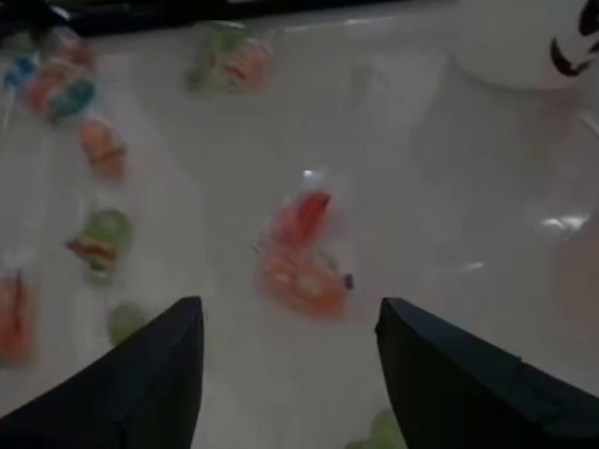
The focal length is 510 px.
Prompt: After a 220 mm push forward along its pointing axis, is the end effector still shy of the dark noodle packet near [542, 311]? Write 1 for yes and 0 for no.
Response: not in frame

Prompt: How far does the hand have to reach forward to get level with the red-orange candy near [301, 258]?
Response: 154 mm

